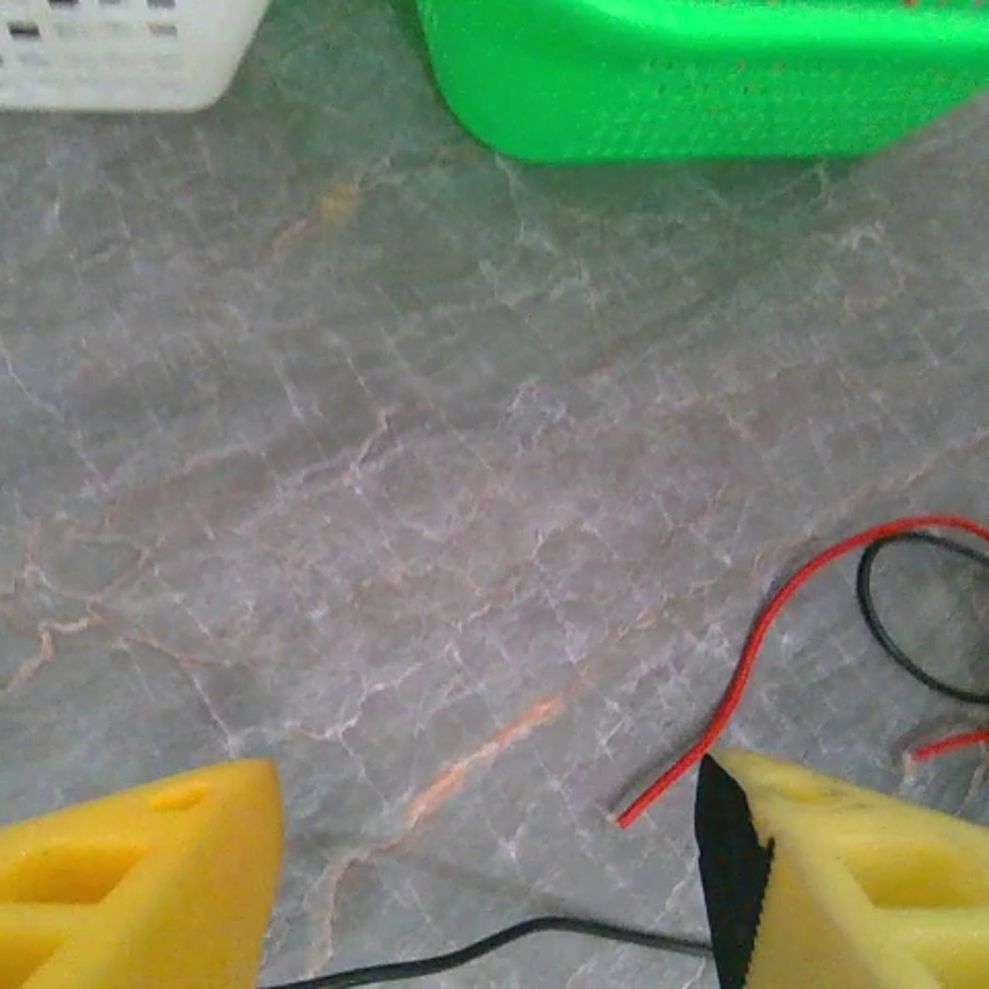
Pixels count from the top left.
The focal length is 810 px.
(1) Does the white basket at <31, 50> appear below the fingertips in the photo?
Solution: No
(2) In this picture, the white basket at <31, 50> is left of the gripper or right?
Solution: Left
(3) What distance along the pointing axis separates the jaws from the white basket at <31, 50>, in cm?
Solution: About 15.6 cm
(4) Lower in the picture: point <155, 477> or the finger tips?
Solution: The finger tips
